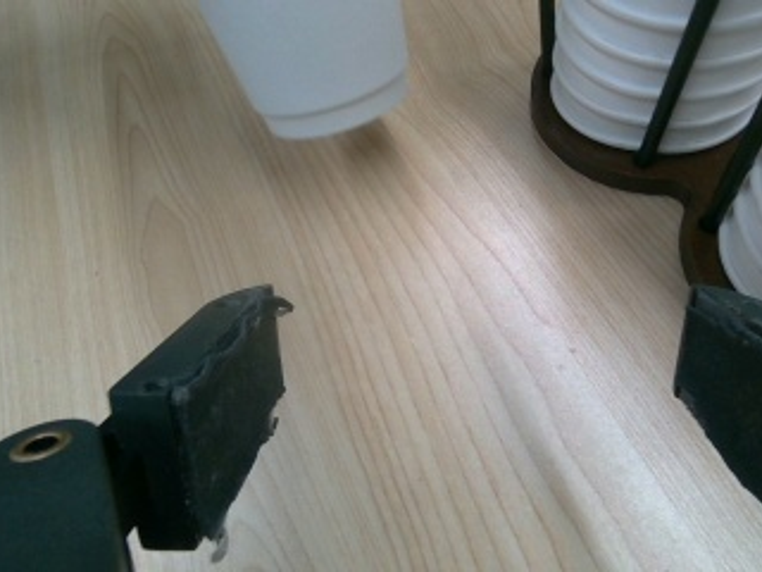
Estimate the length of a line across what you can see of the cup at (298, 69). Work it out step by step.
Real size ≈ 6.3 cm
Opposite edges: (232, 69), (406, 69)
Size in pixels = 406 - 232 = 174 px
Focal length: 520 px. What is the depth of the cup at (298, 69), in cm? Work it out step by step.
Depth = focal length · real size / size in pixels = 520 · 6.3 / 174 = 18.8 cm
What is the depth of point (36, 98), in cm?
29.8
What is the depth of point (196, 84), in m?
0.287
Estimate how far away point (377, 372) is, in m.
0.193
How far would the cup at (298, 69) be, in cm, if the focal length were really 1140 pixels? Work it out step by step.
Depth = focal length · real size / size in pixels = 1140 · 6.3 / 174 = 41.3 cm
